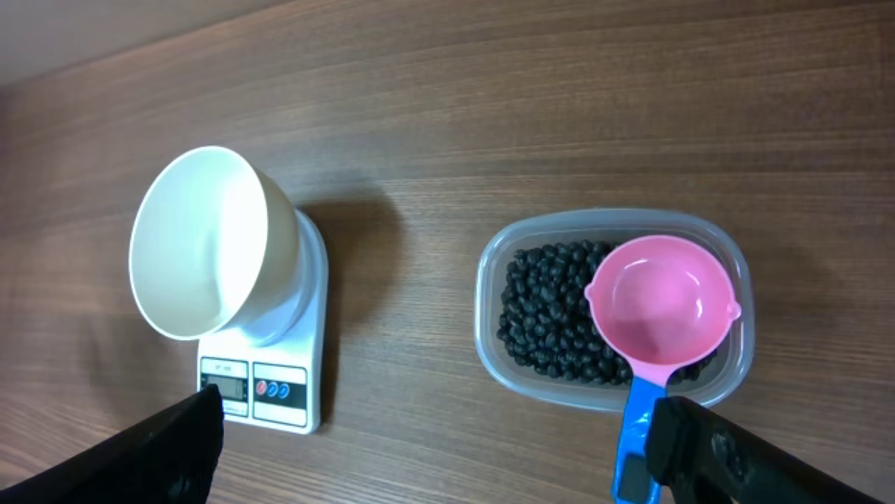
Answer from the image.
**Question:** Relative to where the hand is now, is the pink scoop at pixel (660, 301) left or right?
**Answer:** The pink scoop at pixel (660, 301) lies to the gripper's right.

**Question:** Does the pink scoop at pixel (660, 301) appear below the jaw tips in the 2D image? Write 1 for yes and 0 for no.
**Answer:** 0.

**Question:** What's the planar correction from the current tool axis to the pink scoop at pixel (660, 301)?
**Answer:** In the gripper's own frame, pointing the fingers straight at the pink scoop at pixel (660, 301) calls for a shift of 13.2 cm to the right and 7.2 cm down.

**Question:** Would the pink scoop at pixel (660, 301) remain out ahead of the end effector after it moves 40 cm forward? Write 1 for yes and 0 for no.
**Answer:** 0

